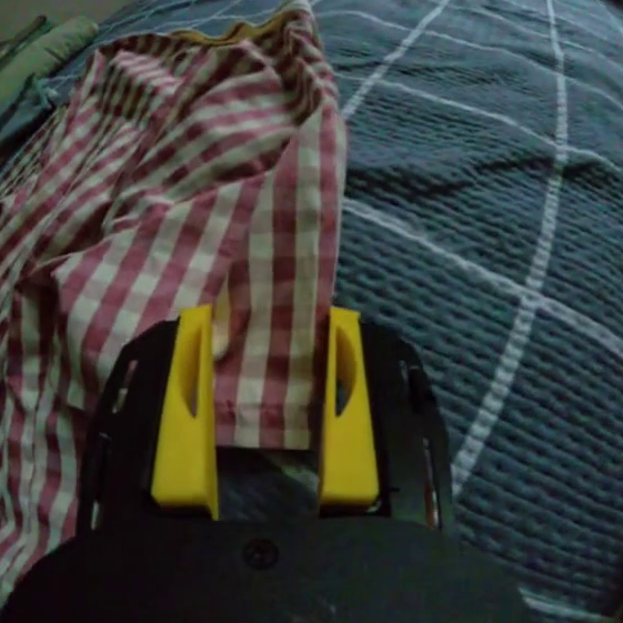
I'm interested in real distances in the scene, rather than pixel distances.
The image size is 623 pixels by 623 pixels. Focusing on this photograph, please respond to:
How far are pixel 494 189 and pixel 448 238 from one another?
82 mm

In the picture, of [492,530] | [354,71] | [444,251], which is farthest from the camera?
[354,71]

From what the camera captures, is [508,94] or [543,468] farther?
[508,94]

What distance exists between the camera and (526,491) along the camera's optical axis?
17.2 centimetres

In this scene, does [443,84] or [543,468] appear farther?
[443,84]

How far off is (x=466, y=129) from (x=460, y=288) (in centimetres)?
19.7

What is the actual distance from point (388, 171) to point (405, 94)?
0.142 m

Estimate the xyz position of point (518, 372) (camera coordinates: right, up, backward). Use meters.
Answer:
(0.156, -0.044, -0.205)

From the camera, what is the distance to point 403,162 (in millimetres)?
284

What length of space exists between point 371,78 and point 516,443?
429mm

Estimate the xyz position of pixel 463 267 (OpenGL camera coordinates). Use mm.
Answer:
(126, 36, -241)

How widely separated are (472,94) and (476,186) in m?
0.164

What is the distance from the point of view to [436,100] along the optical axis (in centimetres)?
31.3

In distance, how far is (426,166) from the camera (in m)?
0.279

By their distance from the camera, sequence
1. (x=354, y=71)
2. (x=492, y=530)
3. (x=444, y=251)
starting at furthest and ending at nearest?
(x=354, y=71) > (x=444, y=251) > (x=492, y=530)

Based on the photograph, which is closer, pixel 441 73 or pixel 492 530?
pixel 492 530

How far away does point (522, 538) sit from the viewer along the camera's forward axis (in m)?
0.159

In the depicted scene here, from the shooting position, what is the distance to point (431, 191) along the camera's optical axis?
0.883 feet

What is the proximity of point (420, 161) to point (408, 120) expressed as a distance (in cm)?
6.7

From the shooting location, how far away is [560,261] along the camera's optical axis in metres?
0.228

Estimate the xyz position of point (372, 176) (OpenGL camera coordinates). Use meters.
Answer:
(0.060, 0.129, -0.282)

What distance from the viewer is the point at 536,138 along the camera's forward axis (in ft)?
0.907

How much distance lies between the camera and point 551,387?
0.195 m
